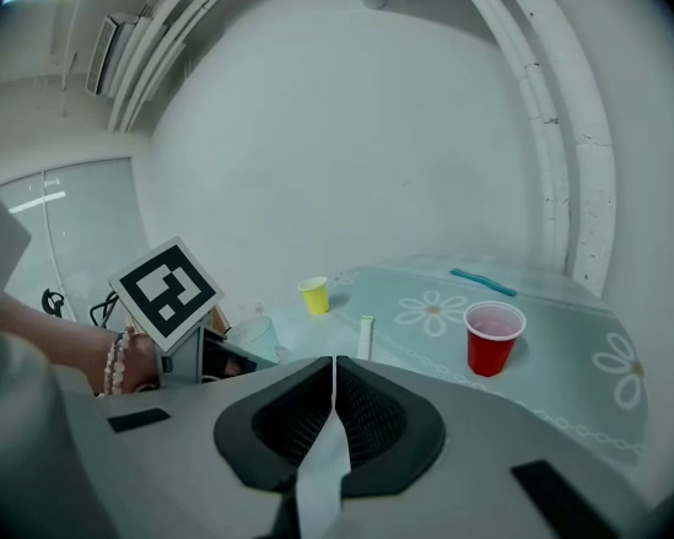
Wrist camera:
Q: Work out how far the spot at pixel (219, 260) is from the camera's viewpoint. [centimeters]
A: Roughly 140.5 cm from the viewpoint.
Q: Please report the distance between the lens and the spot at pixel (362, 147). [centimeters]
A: The spot at pixel (362, 147) sits about 73.7 cm away.
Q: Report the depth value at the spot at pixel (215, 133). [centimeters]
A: Estimated at 99.7 cm.
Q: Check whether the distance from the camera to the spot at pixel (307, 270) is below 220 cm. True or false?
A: true
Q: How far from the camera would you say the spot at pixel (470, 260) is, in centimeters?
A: Around 50.9 cm.
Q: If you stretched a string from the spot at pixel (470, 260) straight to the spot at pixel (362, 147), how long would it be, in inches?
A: Roughly 25.2 in.
